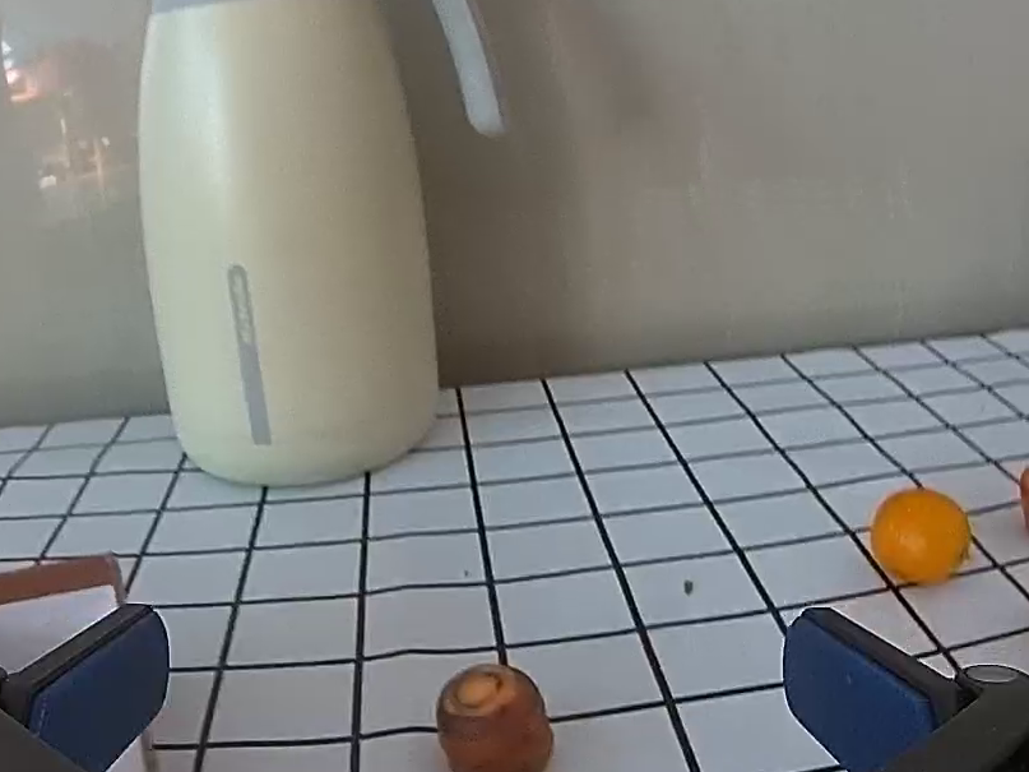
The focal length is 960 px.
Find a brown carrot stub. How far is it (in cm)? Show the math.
Location: (492, 724)
Edges: (437, 736), (548, 717)
Apparent size = √((548 − 437)² + (736 − 717)²) = 113 px
Physical size ≈ 3.0 cm
Depth = focal length × physical size / apparent size = 960 × 3.0 / 113 = 25.5 cm
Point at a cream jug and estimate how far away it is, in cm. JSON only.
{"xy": [288, 220], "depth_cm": 38.6}
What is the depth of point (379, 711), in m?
0.279
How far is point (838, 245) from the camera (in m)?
0.551
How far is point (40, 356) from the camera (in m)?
0.541
